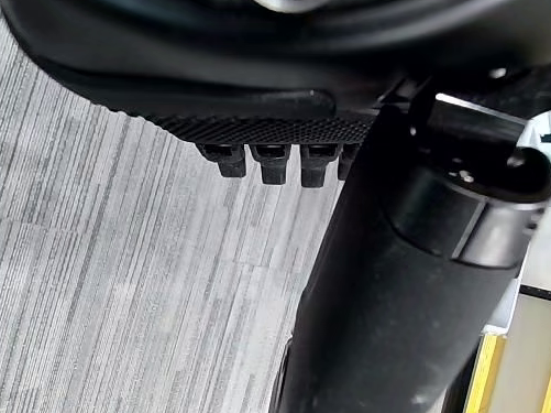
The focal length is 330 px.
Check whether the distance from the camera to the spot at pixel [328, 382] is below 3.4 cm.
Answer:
no
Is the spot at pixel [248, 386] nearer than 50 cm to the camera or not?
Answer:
no
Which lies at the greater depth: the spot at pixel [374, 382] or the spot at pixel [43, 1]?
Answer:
the spot at pixel [374, 382]
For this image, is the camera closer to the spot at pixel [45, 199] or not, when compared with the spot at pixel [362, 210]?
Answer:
no
